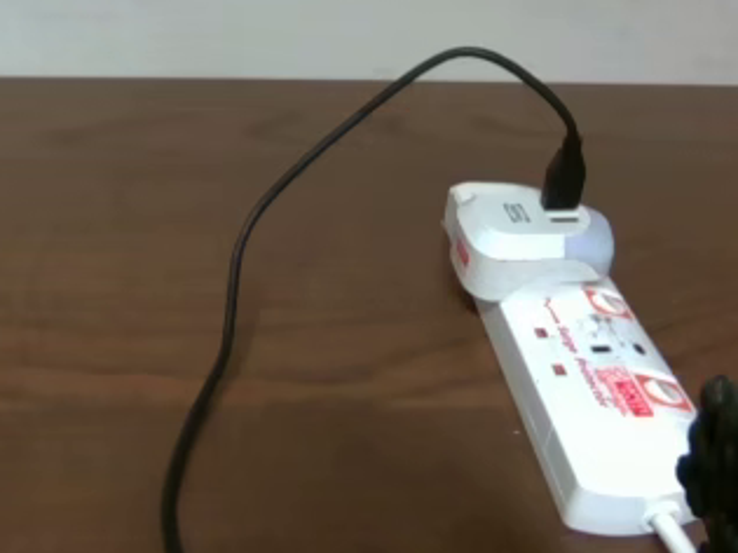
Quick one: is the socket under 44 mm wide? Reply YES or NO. NO
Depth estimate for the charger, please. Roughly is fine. 344 mm
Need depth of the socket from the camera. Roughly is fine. 290 mm
